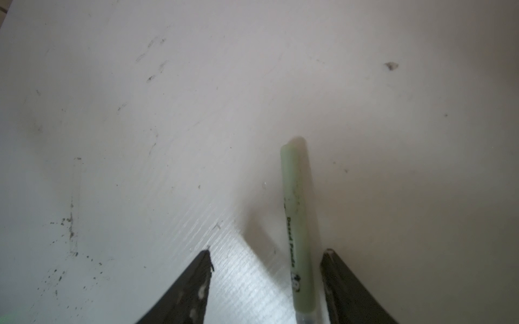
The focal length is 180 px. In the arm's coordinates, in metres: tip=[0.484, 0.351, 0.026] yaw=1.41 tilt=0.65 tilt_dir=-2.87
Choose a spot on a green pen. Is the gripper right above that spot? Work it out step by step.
Green pen: at (298, 211)
Spot straight below the gripper: (273, 250)
Error right in the picture ≈ 0.016 m
Error up in the picture ≈ 0.024 m
Picture right, in the arm's axes = (cos(yaw), sin(yaw)) = (cos(1.41), sin(1.41)) = (0.160, 0.987)
Picture up, in the arm's axes = (-sin(yaw), cos(yaw)) = (-0.987, 0.160)
Move = error right * picture right + error up * picture up = 0.016 * (0.160, 0.987) + 0.024 * (-0.987, 0.160) = (-0.021, 0.020) m
Target = tip + move = (0.484, 0.351) + (-0.021, 0.020) = (0.463, 0.371) m
Length of the move = sqrt((-0.021)^2 + 0.020^2) = 0.029 m
Lined up (within 0.02 m)? 0.029 >= 0.02, so no
